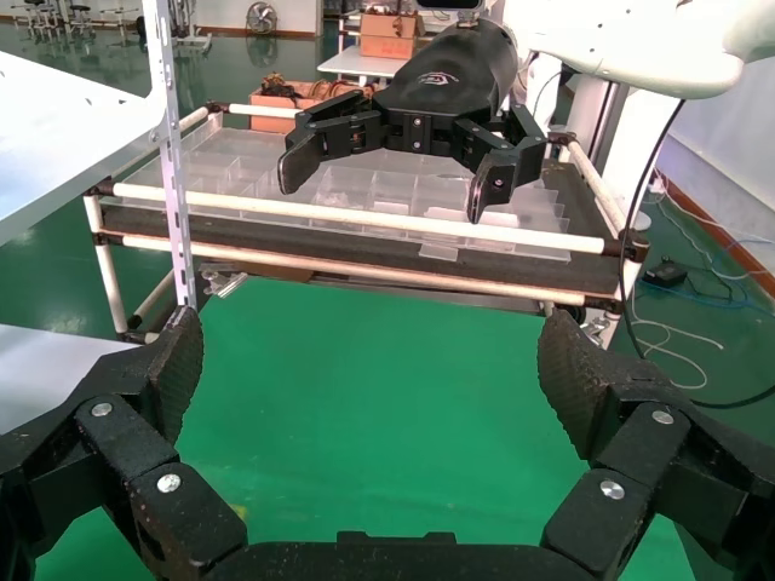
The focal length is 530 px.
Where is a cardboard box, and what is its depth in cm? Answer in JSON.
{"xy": [391, 33], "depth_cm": 353.1}
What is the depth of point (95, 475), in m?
0.102
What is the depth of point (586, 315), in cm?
103.9
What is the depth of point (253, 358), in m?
0.704
